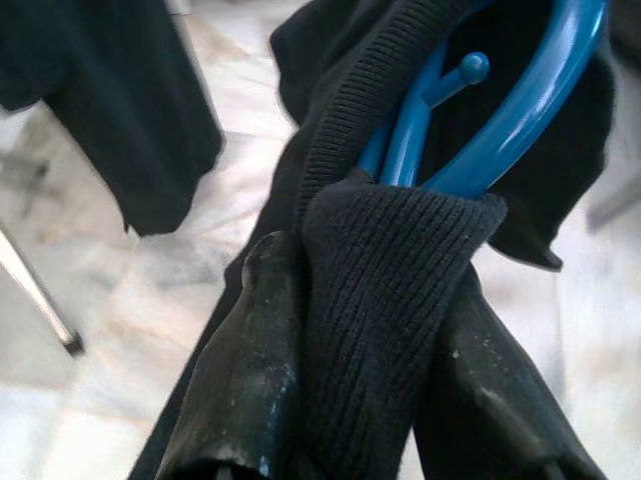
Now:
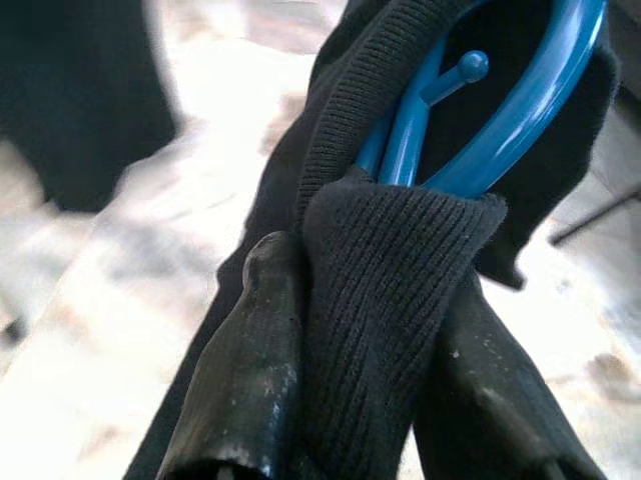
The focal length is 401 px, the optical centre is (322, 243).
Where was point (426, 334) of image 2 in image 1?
on the gripper
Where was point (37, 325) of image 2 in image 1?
[95, 337]
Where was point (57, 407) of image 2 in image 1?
[119, 408]
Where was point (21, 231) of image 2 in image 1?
[77, 251]
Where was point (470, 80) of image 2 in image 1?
on the gripper
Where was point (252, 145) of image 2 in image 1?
hidden
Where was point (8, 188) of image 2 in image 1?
[64, 214]
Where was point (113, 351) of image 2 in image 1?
[164, 355]
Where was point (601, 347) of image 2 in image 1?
out of view
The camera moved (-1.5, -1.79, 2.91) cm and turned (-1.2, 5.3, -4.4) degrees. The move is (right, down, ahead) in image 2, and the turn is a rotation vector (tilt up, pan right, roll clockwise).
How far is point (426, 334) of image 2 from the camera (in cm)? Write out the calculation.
In image 1: it moves with the camera, so can't triangulate
Depth by eye: about 5.8 cm
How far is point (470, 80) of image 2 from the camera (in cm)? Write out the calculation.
In image 1: it moves with the camera, so can't triangulate
Depth by eye: about 8.8 cm
